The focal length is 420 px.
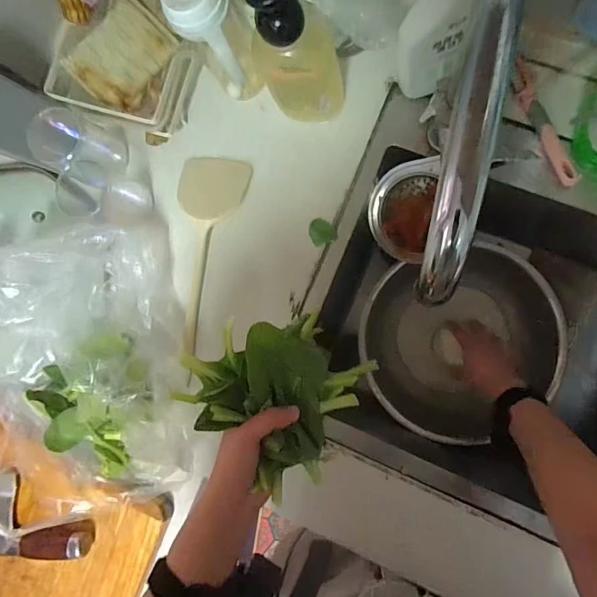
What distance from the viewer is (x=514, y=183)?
0.544 m

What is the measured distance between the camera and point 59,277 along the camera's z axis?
506 mm

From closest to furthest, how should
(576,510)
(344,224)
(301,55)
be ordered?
(576,510)
(301,55)
(344,224)

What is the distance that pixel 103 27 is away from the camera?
0.541 meters

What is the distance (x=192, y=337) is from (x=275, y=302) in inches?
4.56

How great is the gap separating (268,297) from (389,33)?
12.90 inches

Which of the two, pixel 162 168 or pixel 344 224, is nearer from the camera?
pixel 344 224

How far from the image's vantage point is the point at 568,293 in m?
0.637

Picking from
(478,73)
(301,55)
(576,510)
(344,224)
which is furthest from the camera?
(344,224)

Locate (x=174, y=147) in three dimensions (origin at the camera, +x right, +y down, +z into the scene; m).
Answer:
(-0.162, -0.204, 0.577)

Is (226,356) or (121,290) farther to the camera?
(121,290)

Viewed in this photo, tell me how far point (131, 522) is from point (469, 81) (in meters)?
0.577

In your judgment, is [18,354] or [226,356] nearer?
[226,356]

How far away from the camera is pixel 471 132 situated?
0.196 meters

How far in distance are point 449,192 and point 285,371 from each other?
0.780ft

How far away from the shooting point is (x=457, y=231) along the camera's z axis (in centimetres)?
20.4

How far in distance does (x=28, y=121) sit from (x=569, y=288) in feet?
2.603

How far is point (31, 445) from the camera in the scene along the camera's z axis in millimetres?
544

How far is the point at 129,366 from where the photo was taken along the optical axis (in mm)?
494

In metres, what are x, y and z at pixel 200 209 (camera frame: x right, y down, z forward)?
(-0.122, -0.115, 0.546)

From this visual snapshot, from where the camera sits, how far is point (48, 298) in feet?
1.708

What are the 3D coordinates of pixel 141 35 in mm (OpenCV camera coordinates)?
(-193, -331, 540)

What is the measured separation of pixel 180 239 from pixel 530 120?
0.458 metres
